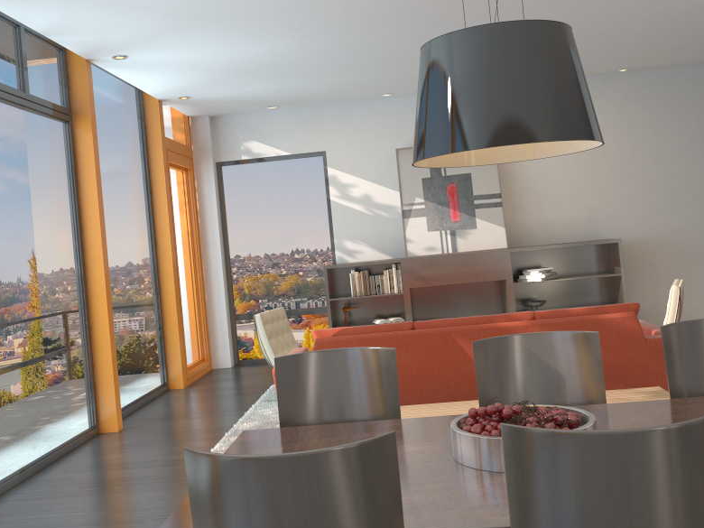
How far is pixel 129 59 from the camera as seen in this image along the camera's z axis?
22.3ft

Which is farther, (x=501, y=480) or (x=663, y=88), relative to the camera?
(x=663, y=88)

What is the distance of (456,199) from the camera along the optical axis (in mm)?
9584

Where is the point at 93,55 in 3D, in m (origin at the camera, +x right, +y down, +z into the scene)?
(-2.15, -1.74, 6.56)

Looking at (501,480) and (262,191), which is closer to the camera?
(501,480)

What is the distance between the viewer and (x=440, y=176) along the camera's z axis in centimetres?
964

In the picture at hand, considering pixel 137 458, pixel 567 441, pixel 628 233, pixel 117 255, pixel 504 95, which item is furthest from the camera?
pixel 628 233

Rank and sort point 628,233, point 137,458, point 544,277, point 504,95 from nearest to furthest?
point 504,95 → point 137,458 → point 544,277 → point 628,233

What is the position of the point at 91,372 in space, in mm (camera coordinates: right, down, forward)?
(-2169, 901, 6673)

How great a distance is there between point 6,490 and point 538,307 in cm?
611

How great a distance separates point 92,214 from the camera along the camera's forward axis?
6687 mm

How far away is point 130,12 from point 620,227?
6501 millimetres

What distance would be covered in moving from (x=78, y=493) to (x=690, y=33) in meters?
6.89

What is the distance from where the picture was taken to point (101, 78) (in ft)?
24.6

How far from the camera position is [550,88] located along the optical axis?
2159 millimetres

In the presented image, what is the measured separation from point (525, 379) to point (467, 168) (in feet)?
22.0

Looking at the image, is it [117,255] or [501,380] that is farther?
[117,255]

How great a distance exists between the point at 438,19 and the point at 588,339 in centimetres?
411

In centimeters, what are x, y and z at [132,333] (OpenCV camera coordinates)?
(-214, 68, 779)

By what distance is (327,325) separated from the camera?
10.1 m

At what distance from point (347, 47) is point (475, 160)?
15.5 ft

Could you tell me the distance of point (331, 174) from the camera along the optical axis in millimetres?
9934

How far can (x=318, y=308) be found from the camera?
1005 cm
